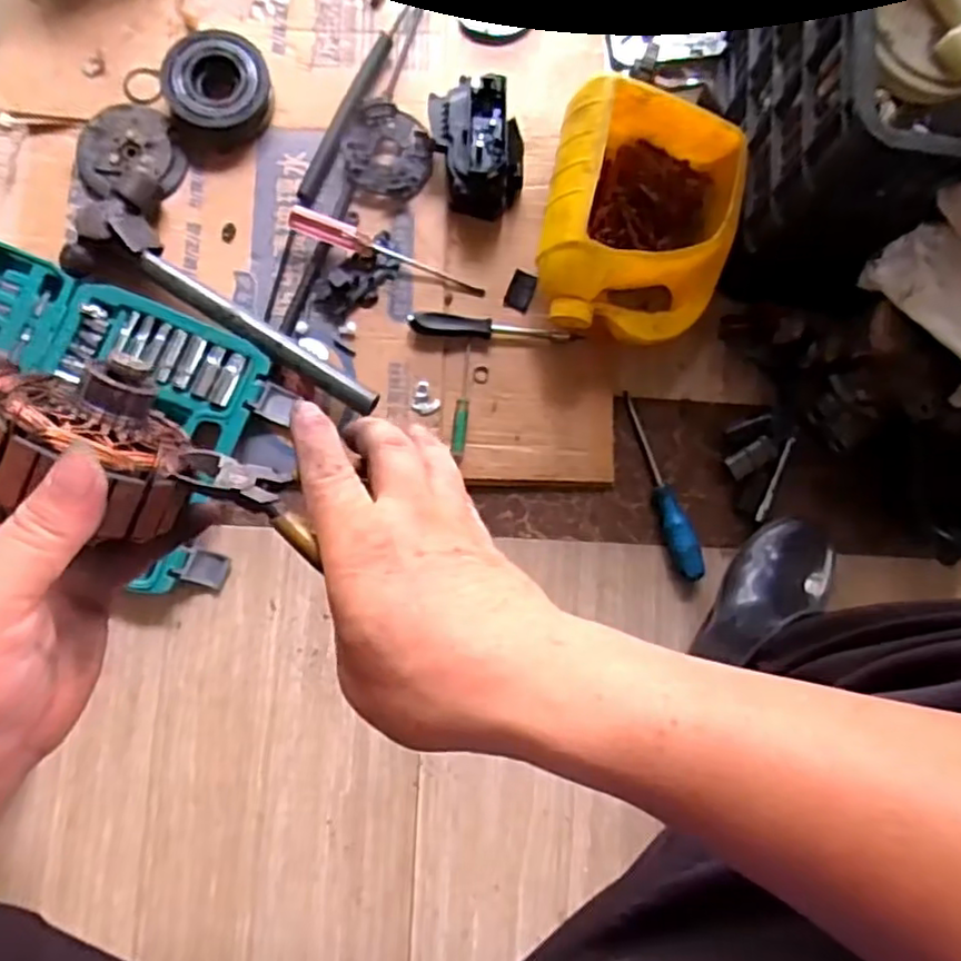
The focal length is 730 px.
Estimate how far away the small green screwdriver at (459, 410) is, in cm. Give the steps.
Edge pixels: (467, 341), (456, 462)
Physical size across the line of sight ≈ 12.0 cm
Size in the image = √((467 − 456)² + (462 − 341)²) = 121 px
Distance = focal length × physical size / size in the image = 730 × 12.0 / 121 = 72.4 cm
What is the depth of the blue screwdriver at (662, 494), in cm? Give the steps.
Edge pixels: (626, 392), (693, 584)
Physical size across the line of sight ≈ 20.4 cm
Size in the image = √((693 − 626)² + (584 − 392)²) = 203 px
Distance = focal length × physical size / size in the image = 730 × 20.4 / 203 = 73.4 cm
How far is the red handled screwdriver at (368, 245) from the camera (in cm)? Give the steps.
Edge pixels: (287, 218), (483, 290)
Physical size across the line of sight ≈ 20.9 cm
Size in the image = √((483 − 287)² + (290 − 218)²) = 209 px
Distance = focal length × physical size / size in the image = 730 × 20.9 / 209 = 73.0 cm
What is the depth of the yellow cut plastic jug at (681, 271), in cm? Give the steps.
Edge pixels: (667, 91), (615, 340)
Physical size across the line of sight ≈ 24.4 cm
Size in the image = √((667 − 615)² + (340 − 91)²) = 254 px
Distance = focal length × physical size / size in the image = 730 × 24.4 / 254 = 70.1 cm
